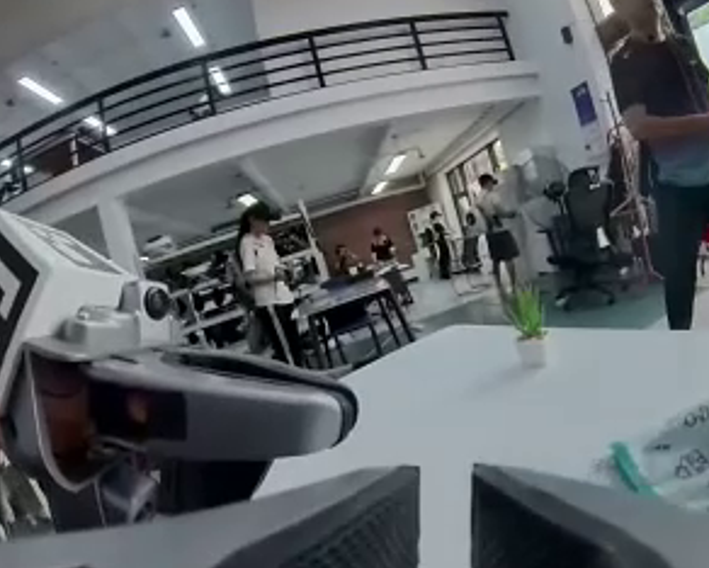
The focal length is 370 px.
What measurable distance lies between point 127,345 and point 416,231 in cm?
586.7

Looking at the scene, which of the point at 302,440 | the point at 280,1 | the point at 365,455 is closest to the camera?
the point at 302,440

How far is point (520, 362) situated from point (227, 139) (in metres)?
4.147

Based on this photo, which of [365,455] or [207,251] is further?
[207,251]

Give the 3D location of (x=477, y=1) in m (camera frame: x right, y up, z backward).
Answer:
(1.454, 3.843, -3.994)

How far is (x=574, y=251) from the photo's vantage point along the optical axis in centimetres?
256.2

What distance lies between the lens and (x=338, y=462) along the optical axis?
46.1 centimetres

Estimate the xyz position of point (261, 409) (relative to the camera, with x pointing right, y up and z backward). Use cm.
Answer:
(-3.5, -4.5, -13.3)

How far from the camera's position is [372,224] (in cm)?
586.4

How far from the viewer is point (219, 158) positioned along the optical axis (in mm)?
3946

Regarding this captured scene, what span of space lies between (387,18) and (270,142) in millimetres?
2160

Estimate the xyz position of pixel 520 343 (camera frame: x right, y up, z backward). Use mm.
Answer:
(251, -93, -513)

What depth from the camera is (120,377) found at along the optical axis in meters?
0.130

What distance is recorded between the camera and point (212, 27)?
424.4cm

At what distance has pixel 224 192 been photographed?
17.625 ft

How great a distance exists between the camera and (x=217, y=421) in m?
0.130

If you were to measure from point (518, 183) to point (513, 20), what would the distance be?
2.235 m

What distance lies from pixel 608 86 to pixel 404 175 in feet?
11.168

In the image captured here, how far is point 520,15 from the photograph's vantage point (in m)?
3.691

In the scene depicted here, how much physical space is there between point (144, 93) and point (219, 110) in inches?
41.27

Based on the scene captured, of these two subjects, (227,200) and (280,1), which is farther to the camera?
(227,200)

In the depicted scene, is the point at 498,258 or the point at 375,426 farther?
the point at 498,258

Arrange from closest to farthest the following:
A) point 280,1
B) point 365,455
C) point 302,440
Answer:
point 302,440 < point 365,455 < point 280,1
